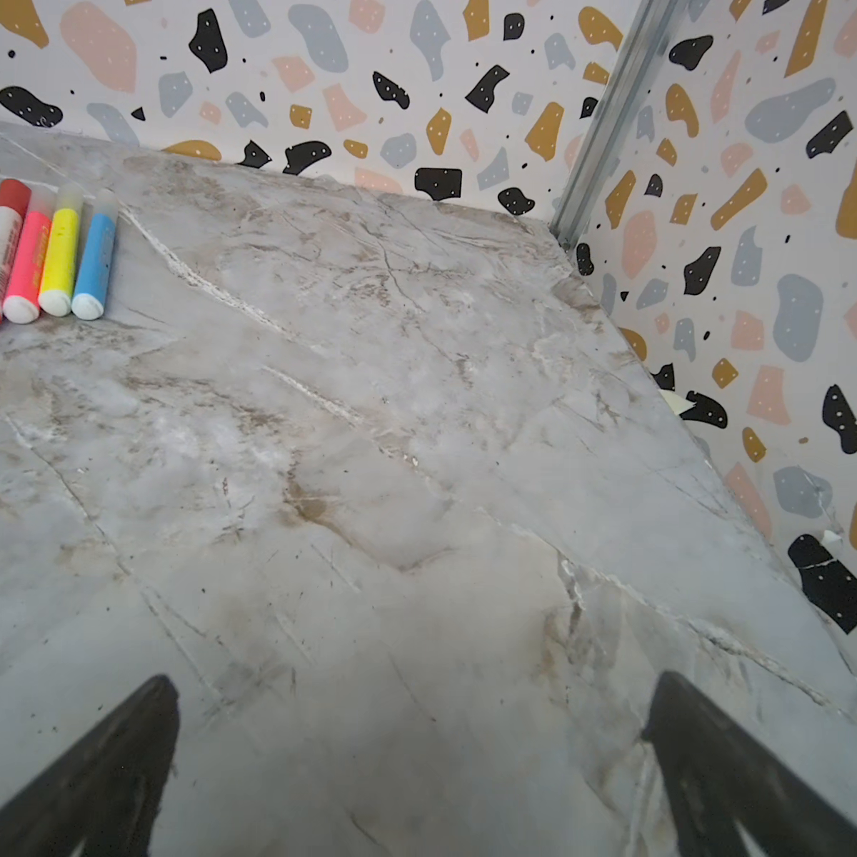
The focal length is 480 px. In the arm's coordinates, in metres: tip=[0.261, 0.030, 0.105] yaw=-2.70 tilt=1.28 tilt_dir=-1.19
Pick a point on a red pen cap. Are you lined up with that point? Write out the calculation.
Red pen cap: at (14, 194)
Going straight down, the gripper lands at: (351, 807)
Error right in the picture ≈ -0.256 m
Error up in the picture ≈ 0.303 m
Picture right, in the arm's axes = (cos(yaw), sin(yaw)) = (cos(-2.70), sin(-2.70)) = (-0.904, -0.427)
Picture up, in the arm's axes = (-sin(yaw), cos(yaw)) = (0.427, -0.904)
Move = error right × picture right + error up × picture up = -0.256 × (-0.904, -0.427) + 0.303 × (0.427, -0.904) = (0.361, -0.165) m
Goal = tip + move = (0.261, 0.030) + (0.361, -0.165) = (0.622, -0.135) m
Distance to move = √(0.361² + (-0.165)²) = 0.397 m
Lined up (within 0.02 m)? 0.397 ≥ 0.02, so no
